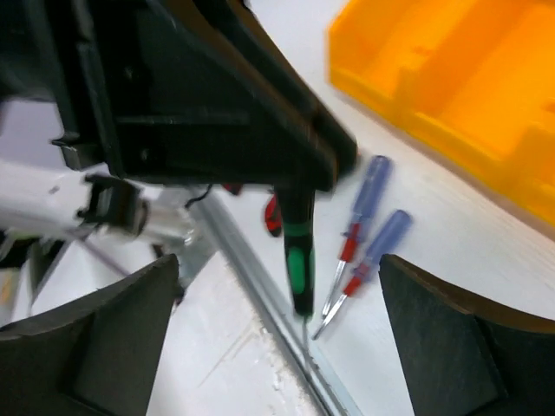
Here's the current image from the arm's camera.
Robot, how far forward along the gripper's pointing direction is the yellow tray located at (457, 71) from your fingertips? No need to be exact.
~0.22 meters

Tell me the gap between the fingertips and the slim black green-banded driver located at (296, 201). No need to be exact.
~0.03 meters

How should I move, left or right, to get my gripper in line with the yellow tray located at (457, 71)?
right

